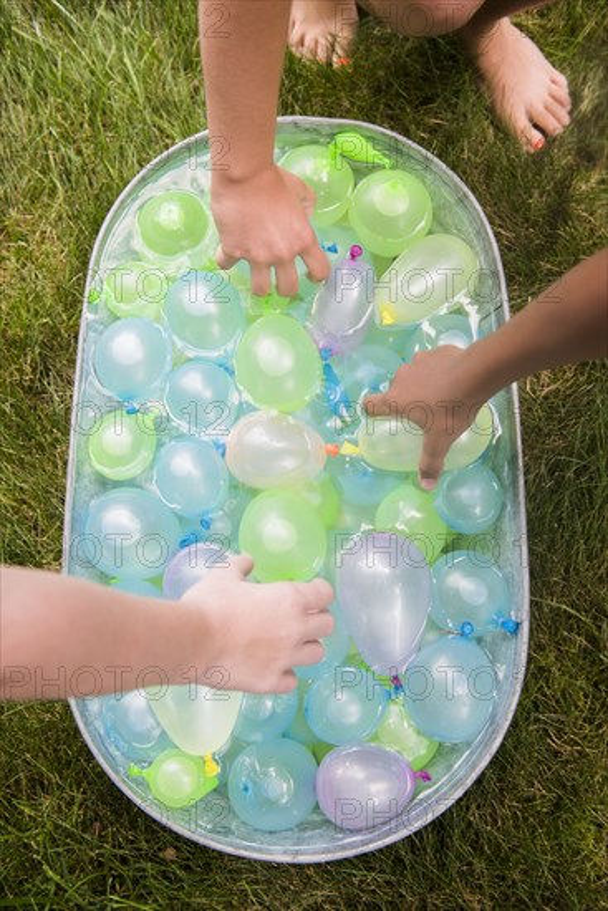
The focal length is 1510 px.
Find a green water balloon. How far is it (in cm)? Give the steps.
Position in the image: (408, 443)
Endpoints: (358, 446), (492, 438)
Size in pixels = √((492 − 358)² + (446 − 438)²) = 134 px
Actual size ≈ 12.0 cm
Depth = focal length × actual size / size in pixels = 1510 × 12.0 / 134 = 135.2 cm
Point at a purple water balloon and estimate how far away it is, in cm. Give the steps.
Position in the image: (365, 785)
Endpoints: (317, 792), (428, 776)
Size in pixels = √((428 − 317)² + (792 − 776)²) = 112 px
Actual size ≈ 9.6 cm
Depth = focal length × actual size / size in pixels = 1510 × 9.6 / 112 = 129.4 cm
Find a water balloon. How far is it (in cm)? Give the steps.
Position in the image: (383, 598)
Endpoints: (376, 532), (391, 673)
Size in pixels = √((391 − 376)² + (673 − 532)²) = 142 px
Actual size ≈ 12.2 cm
Depth = focal length × actual size / size in pixels = 1510 × 12.2 / 142 = 129.7 cm
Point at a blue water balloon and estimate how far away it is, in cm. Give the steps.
Position in the image: (451, 689)
Endpoints: (449, 742), (451, 636)
Size in pixels = √((451 − 449)² + (742 − 636)²) = 106 px
Actual size ≈ 9.2 cm
Depth = focal length × actual size / size in pixels = 1510 × 9.2 / 106 = 131.1 cm
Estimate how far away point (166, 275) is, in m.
1.43
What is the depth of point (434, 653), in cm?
132.8
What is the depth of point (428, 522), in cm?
135.1
